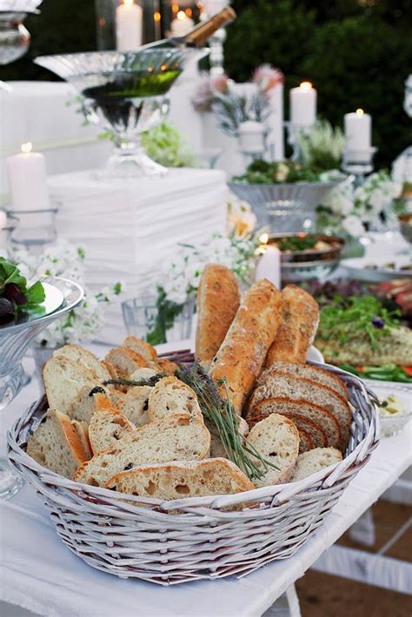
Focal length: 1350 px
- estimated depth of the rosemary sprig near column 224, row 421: 65 inches
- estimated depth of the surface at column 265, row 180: 130 inches
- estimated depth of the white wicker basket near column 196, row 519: 58 inches
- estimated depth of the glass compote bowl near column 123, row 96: 100 inches
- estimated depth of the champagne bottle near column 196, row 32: 104 inches
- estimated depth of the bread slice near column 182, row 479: 60 inches
